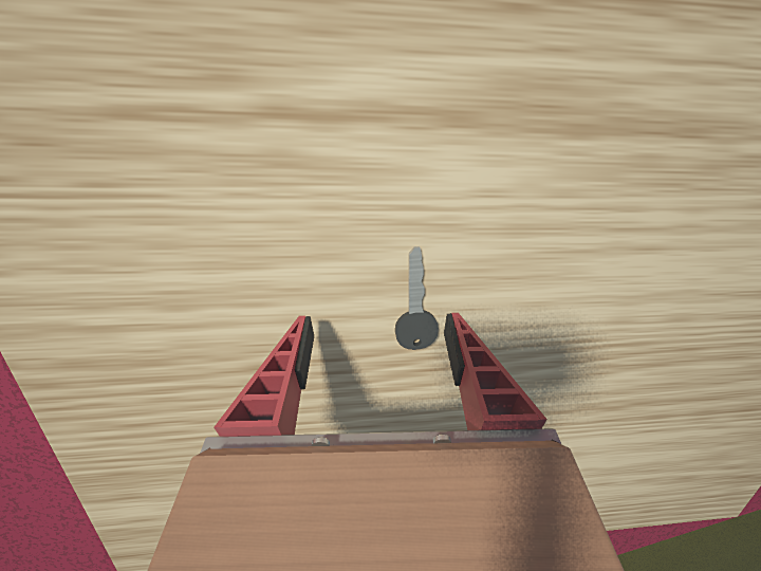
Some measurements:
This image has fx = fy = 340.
<question>sideways offset the key vs gripper</question>
<answer>right 1.7 cm</answer>
<question>Please report the left/right offset of point <729, 11> from the gripper.
[a] left 12.6 cm
[b] right 12.6 cm</question>
<answer>[b]</answer>
<question>hmm, point <635, 391>... left of my hand or right?
[a] left
[b] right</question>
<answer>[b]</answer>
<question>Distance of point <302, 195> from the gripper fingertips?
[a] 9.5 cm
[b] 6.1 cm</question>
<answer>[b]</answer>
